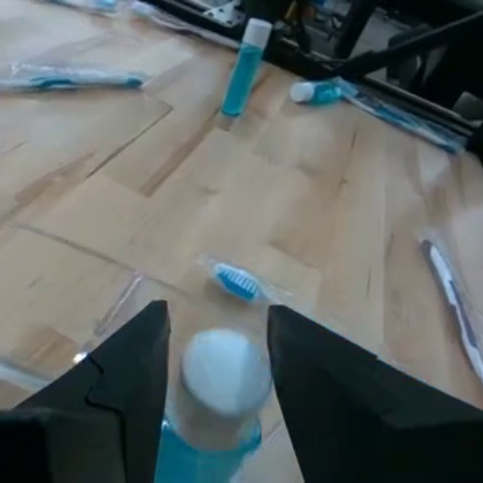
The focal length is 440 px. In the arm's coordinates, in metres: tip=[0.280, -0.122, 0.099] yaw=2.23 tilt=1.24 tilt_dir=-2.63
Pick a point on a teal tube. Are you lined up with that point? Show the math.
Teal tube: at (213, 401)
Where the gripper would land if lowered vertically: (210, 333)
Error right in the picture ≈ 0.003 m
Error up in the picture ≈ -0.016 m
Picture right, in the arm's axes = (cos(yaw), sin(yaw)) = (cos(2.23), sin(2.23)) = (-0.612, 0.790)
Picture up, in the arm's axes = (-sin(yaw), cos(yaw)) = (-0.790, -0.612)
Move = error right × picture right + error up × picture up = 0.003 × (-0.612, 0.790) + (-0.016) × (-0.790, -0.612) = (0.011, 0.012) m
New position = tip + move = (0.280, -0.122) + (0.011, 0.012) = (0.291, -0.110) m
Length of the move = √(0.011² + 0.012²) = 0.016 m
Lined up (within 0.02 m)? 0.016 < 0.02, so yes
